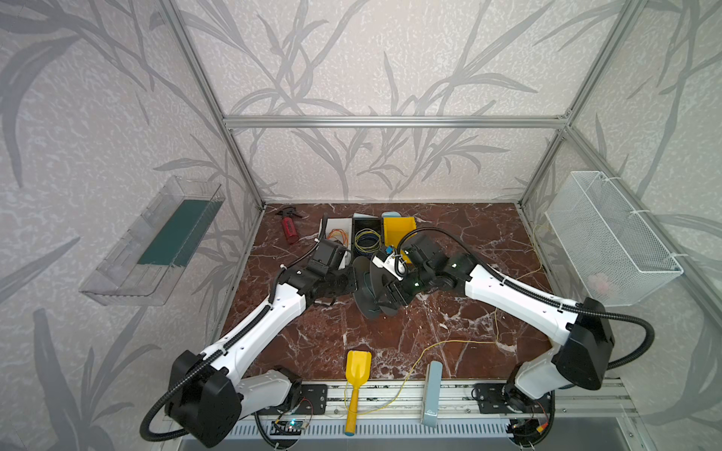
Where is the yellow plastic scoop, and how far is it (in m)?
(358, 363), 0.802 m
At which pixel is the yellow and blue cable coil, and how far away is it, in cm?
(368, 241), 108.6 cm
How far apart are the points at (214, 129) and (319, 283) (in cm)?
73.7
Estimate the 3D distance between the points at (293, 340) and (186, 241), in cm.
42.6
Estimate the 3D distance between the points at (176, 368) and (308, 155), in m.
0.847
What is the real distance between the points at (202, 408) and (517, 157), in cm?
120.5
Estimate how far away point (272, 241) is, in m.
1.107
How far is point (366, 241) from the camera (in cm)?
108.7
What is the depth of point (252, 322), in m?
0.467
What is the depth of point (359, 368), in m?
0.797
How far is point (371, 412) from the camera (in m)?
0.732
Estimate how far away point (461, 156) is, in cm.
111.1
